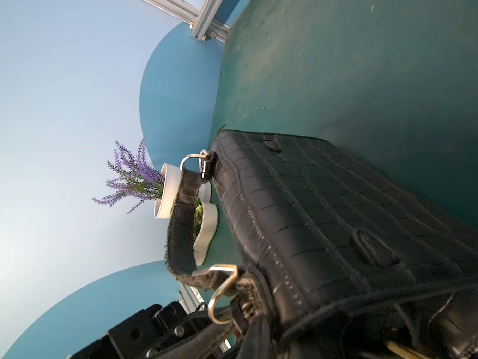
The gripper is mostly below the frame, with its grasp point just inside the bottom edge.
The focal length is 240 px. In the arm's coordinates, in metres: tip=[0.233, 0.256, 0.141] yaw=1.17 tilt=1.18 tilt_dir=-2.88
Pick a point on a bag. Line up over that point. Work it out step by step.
Bag: pixel (336, 223)
Spot straight below the gripper: (433, 321)
Offset right in the image ≈ 0.008 m, after correcting for the viewing angle (in raw pixels, the point is left of the landing spot)
Offset up in the image ≈ 0.048 m
Image right, in the arm's axes = (cos(yaw), sin(yaw)) = (cos(1.17), sin(1.17)) = (0.390, 0.921)
Image up, in the arm's axes = (-sin(yaw), cos(yaw)) = (-0.921, 0.390)
Move = offset right · image right + offset up · image up = 0.008 · (0.390, 0.921) + 0.048 · (-0.921, 0.390) = (-0.041, 0.026) m
New position = tip + move = (0.233, 0.256) + (-0.041, 0.026) = (0.192, 0.282) m
Length of the move = √((-0.041)² + 0.026²) = 0.049 m
Lined up to begin with (within 0.02 m)? 0.049 ≥ 0.02, so no
